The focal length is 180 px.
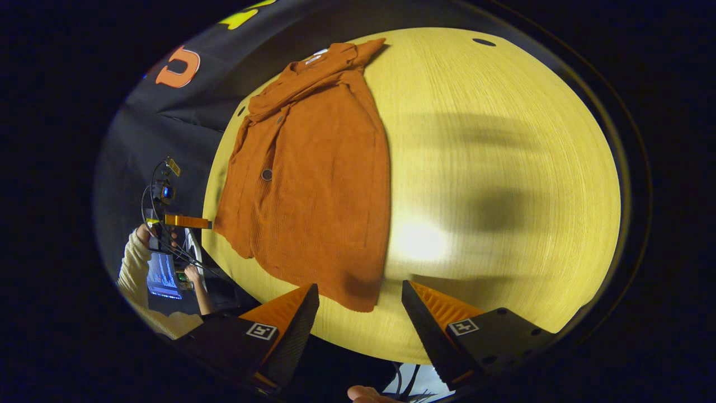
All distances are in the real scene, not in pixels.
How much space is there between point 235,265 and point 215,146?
2.872ft

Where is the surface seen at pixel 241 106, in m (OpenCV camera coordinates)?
(-0.522, -0.504, 0.553)

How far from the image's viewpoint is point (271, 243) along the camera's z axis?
0.780 feet

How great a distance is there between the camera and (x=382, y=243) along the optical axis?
0.168 meters

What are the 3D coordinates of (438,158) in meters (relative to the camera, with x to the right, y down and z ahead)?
(0.077, -0.052, 0.159)

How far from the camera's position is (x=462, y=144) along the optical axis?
148mm

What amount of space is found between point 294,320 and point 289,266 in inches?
5.74

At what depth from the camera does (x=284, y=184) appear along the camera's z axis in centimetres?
24.8

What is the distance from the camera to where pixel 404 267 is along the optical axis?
0.158 meters

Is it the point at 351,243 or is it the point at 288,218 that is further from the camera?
the point at 288,218

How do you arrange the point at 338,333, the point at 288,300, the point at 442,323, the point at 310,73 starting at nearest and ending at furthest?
1. the point at 442,323
2. the point at 288,300
3. the point at 338,333
4. the point at 310,73

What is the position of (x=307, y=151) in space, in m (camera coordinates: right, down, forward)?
(-0.074, -0.088, 0.237)

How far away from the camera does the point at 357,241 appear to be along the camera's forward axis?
0.178 meters

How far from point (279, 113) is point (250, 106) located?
168 mm

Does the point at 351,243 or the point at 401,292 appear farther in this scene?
the point at 351,243

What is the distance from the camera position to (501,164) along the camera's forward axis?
12.6 centimetres

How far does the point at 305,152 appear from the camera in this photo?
0.239m

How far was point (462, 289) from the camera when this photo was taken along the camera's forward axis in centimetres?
12.7

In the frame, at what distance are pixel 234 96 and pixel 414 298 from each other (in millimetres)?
1000

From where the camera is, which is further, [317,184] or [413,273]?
[317,184]

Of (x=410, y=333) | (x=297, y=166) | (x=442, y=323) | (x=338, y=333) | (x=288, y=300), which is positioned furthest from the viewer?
(x=297, y=166)

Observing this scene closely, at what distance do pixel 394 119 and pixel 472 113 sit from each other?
95 mm

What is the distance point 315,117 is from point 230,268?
1.387ft
